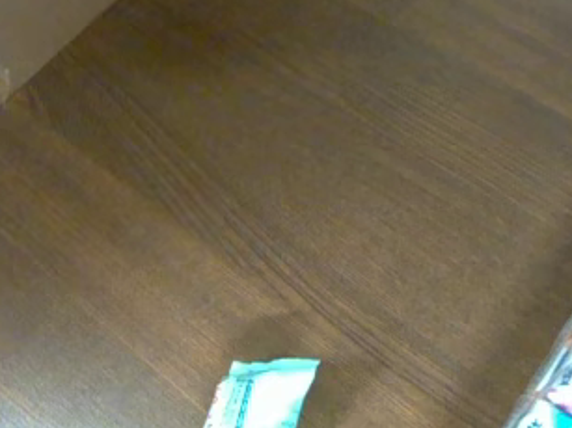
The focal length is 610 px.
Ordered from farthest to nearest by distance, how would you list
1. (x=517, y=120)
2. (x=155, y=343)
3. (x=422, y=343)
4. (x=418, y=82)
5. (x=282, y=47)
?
(x=282, y=47), (x=418, y=82), (x=517, y=120), (x=155, y=343), (x=422, y=343)

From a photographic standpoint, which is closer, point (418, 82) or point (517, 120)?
point (517, 120)

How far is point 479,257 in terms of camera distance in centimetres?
46.1

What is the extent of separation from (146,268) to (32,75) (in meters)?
0.249

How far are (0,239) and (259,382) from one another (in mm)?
278

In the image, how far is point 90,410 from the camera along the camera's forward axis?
1.501 ft

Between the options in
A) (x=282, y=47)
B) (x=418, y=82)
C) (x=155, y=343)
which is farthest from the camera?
(x=282, y=47)

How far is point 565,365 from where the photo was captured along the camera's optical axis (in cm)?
36.7

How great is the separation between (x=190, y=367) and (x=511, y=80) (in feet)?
1.202

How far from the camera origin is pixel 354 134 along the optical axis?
529mm

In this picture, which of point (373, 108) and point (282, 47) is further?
point (282, 47)

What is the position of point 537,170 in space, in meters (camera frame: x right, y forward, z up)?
(0.208, 0.486, 0.036)

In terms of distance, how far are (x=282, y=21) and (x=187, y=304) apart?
0.963 ft

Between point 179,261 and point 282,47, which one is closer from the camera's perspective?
point 179,261

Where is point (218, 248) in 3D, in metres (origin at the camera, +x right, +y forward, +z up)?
(-0.053, 0.500, -0.029)

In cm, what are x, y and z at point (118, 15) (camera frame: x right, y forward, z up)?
(-16.7, 63.6, 19.9)

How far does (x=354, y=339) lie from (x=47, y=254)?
0.879ft

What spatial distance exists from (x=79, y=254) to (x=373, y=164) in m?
0.257

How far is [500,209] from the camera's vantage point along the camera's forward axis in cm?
47.6

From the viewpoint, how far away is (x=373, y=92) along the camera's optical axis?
0.547 meters

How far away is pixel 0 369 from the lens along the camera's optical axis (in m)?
0.484

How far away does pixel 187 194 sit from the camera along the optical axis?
52.8cm

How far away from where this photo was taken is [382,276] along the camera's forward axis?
1.531 ft
